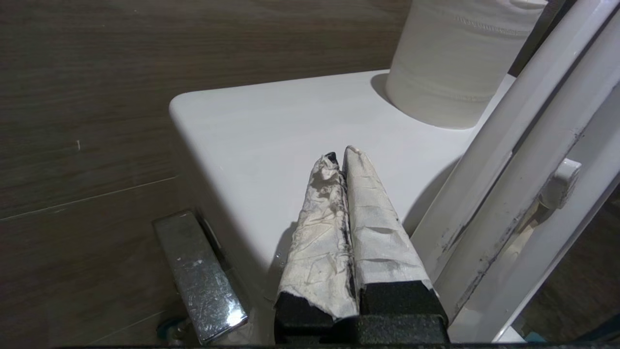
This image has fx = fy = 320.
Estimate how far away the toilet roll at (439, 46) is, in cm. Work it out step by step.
Real size ~ 9.1 cm
Edges: (402, 34), (508, 69)
Size in pixels = sqrt((508 - 402)**2 + (69 - 34)**2) = 112 px
Depth = focal length * real size / size in pixels = 320 * 9.1 / 112 = 26.0 cm
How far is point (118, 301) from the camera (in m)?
0.473
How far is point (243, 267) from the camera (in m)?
0.166
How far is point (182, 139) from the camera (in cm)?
20.8
